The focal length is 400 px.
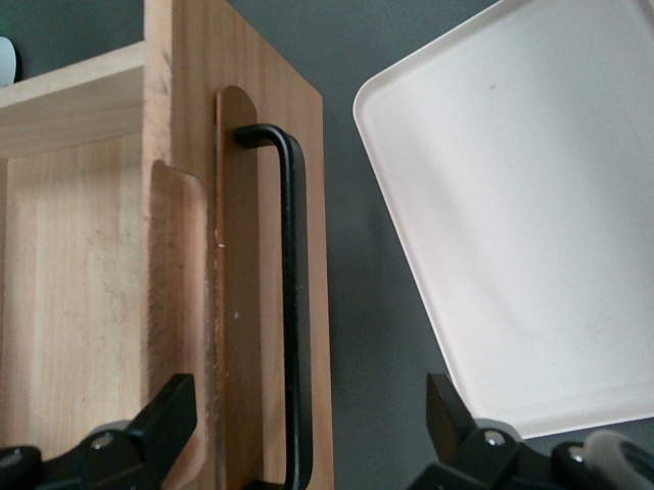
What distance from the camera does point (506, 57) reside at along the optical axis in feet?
1.25

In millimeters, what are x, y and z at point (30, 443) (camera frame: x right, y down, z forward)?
(-250, 165, 324)

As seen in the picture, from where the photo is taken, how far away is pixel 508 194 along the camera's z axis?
1.226 ft

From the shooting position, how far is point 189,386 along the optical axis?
13.5cm

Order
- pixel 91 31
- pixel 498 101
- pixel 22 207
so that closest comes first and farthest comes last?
pixel 22 207 → pixel 498 101 → pixel 91 31

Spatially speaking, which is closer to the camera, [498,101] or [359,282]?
[498,101]

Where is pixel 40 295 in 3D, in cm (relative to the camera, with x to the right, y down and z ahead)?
(-24.4, 4.2, 32.7)

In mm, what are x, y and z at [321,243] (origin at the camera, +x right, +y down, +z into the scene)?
(-7, -1, 275)

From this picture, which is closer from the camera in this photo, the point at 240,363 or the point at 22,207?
the point at 240,363

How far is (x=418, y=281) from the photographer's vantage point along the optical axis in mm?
405

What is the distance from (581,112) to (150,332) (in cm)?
38.9

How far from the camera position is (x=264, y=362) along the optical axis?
0.626 ft

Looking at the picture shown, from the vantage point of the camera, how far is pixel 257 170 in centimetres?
19.3

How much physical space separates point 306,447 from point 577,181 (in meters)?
0.33

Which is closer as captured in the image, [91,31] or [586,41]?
[586,41]

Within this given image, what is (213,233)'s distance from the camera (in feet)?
0.55

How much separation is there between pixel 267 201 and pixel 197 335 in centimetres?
7.5

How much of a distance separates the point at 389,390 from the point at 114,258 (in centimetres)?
29.2

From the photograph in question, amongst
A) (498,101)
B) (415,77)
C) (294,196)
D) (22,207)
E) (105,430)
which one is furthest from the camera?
(415,77)

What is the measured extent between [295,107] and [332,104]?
22.7cm

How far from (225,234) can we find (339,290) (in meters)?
0.29

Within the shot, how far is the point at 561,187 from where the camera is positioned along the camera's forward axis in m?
0.35

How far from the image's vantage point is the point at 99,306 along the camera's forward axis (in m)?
0.30
